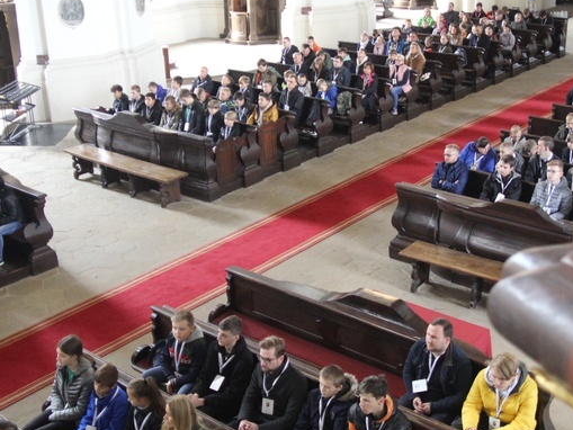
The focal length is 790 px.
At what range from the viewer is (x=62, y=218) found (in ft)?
34.2

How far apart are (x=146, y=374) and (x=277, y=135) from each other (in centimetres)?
626

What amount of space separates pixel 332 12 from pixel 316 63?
6.20m

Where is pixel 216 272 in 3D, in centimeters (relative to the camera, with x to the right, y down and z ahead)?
(-76, 64, 871)

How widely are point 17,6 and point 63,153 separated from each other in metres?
3.29

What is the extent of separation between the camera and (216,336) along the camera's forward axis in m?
6.06

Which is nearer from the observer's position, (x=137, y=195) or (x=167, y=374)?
(x=167, y=374)

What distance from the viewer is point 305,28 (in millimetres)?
19559

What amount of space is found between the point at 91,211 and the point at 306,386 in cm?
601

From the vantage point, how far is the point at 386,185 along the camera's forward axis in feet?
36.3

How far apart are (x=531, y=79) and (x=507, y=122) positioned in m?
3.80

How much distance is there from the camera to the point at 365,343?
20.4ft

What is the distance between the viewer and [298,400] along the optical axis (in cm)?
536

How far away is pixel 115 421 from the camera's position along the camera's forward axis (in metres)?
5.38

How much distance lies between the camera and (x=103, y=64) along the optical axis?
50.7ft

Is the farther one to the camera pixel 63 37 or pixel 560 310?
pixel 63 37

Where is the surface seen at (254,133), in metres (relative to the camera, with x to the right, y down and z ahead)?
(-0.45, -1.17, 11.33)

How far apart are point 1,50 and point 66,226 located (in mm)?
7612

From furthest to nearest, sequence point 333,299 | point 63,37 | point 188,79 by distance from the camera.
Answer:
point 188,79
point 63,37
point 333,299

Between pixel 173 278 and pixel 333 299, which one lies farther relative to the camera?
pixel 173 278

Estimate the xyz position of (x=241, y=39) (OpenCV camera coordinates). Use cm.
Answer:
(-125, -489, 2206)

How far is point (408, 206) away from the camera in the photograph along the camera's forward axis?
8.70 meters

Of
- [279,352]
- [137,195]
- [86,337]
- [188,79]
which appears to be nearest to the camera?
[279,352]
